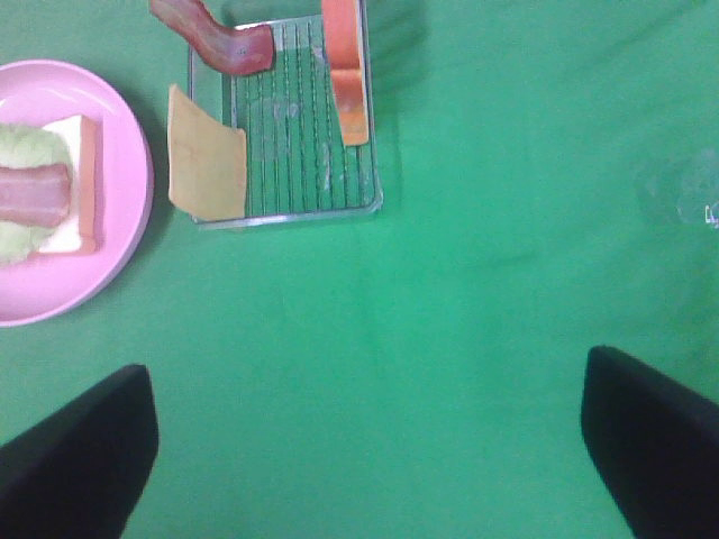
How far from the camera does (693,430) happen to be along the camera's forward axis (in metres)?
0.085

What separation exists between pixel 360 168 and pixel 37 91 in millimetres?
276

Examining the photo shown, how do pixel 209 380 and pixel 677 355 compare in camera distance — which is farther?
pixel 209 380

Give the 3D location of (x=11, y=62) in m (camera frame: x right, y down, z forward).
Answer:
(-0.300, -0.162, 0.490)

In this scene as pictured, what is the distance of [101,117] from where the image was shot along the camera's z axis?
0.456 metres

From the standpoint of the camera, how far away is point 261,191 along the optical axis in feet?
1.414

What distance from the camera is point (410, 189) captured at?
0.417m

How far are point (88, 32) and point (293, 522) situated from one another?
0.430 metres

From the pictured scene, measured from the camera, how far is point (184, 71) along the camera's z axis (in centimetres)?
46.3

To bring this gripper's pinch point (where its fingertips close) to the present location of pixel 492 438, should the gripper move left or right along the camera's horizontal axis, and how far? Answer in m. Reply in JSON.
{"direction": "right", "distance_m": 0.089}

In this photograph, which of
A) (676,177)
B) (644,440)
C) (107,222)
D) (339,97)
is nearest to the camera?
(644,440)

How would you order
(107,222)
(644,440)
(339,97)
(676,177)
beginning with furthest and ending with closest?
(107,222)
(676,177)
(339,97)
(644,440)

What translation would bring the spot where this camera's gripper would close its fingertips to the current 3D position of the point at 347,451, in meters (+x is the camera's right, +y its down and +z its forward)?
(-0.008, 0.109, 0.268)

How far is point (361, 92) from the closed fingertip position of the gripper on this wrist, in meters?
0.268

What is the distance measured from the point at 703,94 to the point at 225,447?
0.420m

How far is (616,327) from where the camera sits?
0.379m

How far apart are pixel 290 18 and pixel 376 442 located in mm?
338

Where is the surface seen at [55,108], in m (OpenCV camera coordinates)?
(-0.248, -0.115, 0.463)

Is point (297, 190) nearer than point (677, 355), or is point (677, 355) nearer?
point (677, 355)

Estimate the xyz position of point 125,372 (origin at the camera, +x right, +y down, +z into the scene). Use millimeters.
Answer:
(-46, 24, 112)

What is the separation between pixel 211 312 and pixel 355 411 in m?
0.129

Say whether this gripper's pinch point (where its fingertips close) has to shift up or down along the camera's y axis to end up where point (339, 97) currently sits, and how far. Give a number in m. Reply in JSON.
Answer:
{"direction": "up", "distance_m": 0.129}

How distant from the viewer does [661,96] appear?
0.405 metres

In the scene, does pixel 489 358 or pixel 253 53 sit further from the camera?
pixel 253 53

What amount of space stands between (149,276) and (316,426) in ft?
0.557

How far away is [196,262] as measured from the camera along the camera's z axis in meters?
0.429

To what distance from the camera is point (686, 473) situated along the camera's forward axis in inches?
3.42
